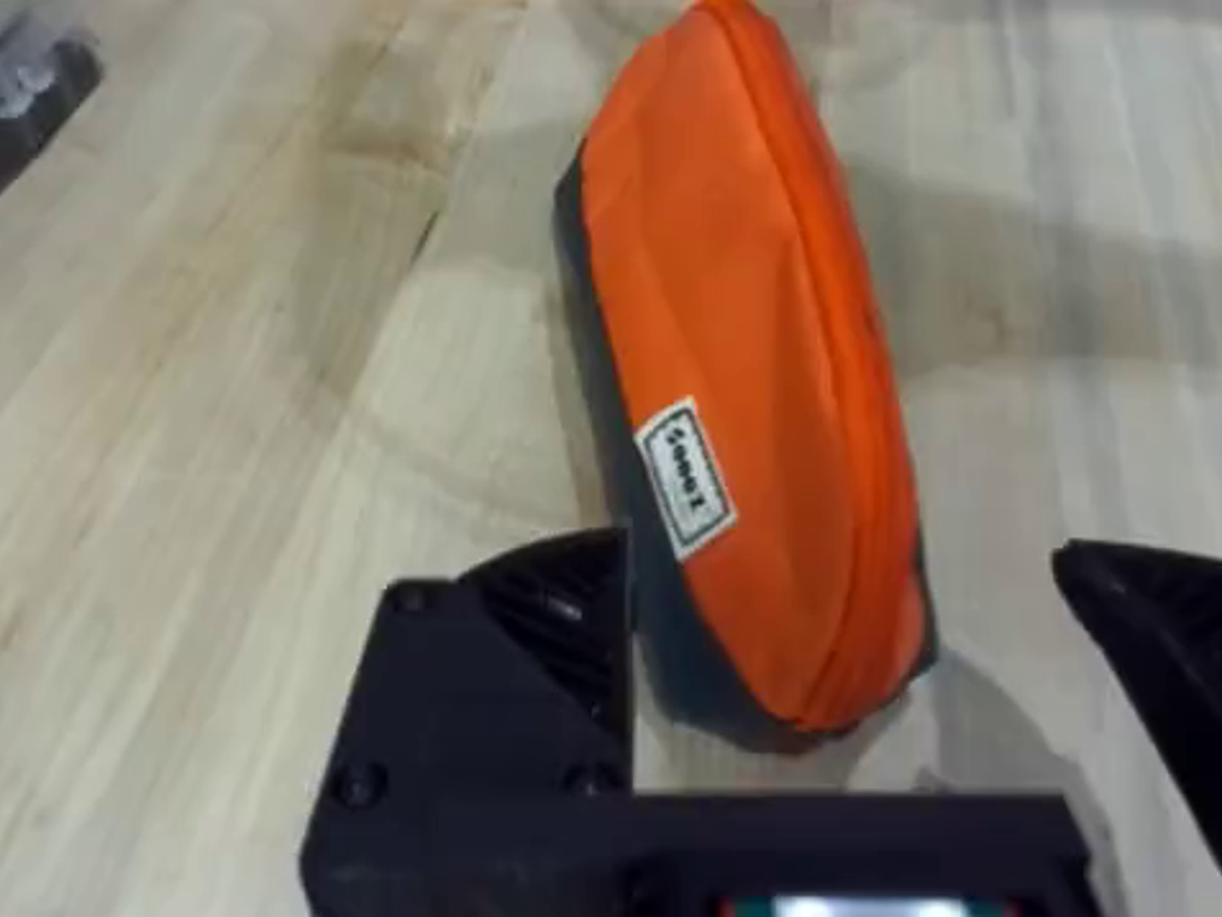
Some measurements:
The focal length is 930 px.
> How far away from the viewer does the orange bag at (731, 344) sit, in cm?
21.9 cm
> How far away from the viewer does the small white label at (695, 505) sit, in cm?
22.3 cm
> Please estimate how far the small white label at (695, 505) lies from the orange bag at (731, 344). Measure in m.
0.039 m
